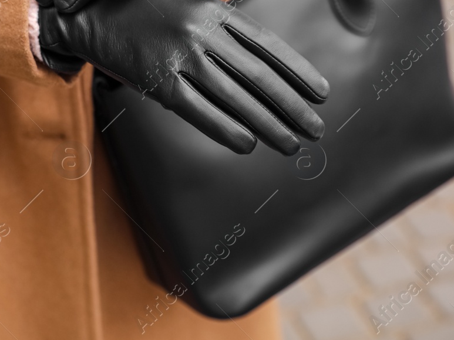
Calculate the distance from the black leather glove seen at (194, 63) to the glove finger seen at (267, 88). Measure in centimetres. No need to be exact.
About 5 cm
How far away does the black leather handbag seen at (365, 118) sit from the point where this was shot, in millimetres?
About 823 mm
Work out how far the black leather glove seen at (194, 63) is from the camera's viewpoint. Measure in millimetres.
About 653 mm
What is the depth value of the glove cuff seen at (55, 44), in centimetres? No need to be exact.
About 69 cm
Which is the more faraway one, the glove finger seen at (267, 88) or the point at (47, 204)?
The point at (47, 204)
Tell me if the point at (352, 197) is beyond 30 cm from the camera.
Yes
